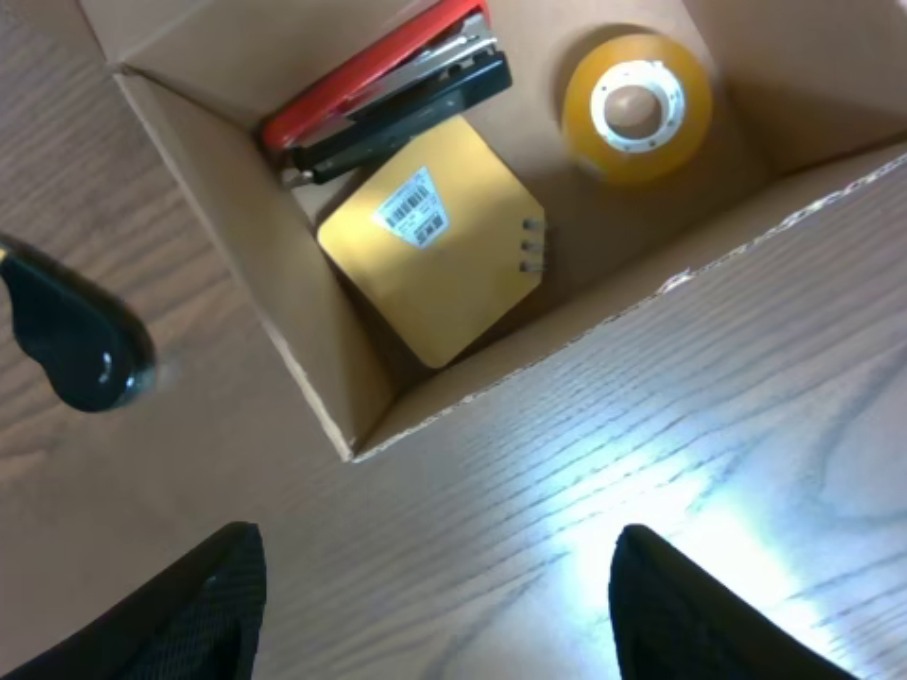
The gripper lines up with the box at (839, 93) by moving to the right.
camera-frame move from the stapler at (433, 68) to the box at (839, 93): 13 cm to the right, 3 cm down and 5 cm back
Moving the box at (839, 93) over to the barcode at (424, 233) requires a horizontal shift in the frame to the left.
Vertical direction of the box at (839, 93) from the barcode at (424, 233) in the frame: up
